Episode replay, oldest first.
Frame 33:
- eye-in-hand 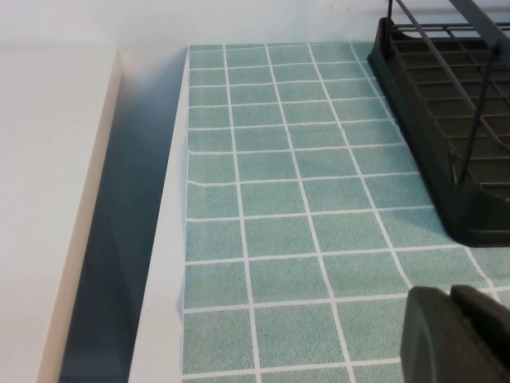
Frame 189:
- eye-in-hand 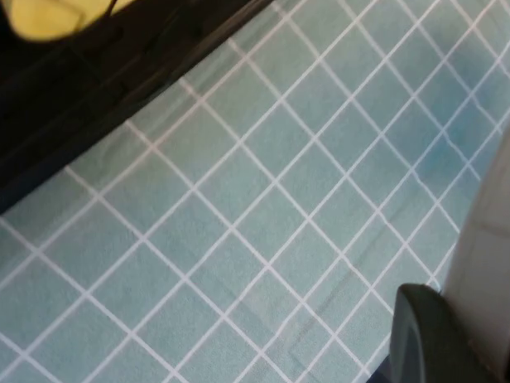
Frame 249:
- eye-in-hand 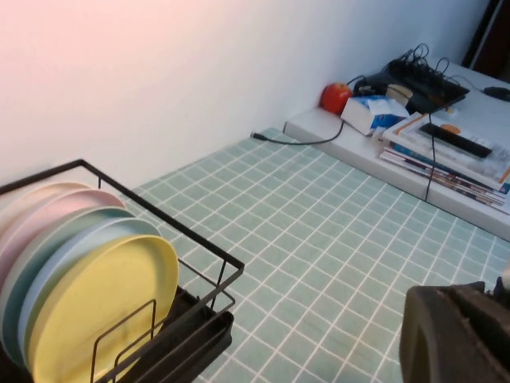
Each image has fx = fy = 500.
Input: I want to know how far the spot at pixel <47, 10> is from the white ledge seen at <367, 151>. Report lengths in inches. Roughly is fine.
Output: 30 inches.
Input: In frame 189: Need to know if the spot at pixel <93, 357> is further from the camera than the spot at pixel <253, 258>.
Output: No.
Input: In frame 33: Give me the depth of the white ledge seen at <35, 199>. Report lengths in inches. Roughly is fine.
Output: 15 inches.
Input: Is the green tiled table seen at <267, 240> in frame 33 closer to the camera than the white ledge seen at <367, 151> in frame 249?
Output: Yes.
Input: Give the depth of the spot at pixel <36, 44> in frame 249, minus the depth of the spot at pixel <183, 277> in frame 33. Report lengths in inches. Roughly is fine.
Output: 10 inches.
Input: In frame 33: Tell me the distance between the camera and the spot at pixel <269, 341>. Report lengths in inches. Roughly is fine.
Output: 12 inches.
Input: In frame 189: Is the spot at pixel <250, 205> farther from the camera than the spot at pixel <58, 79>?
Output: Yes.
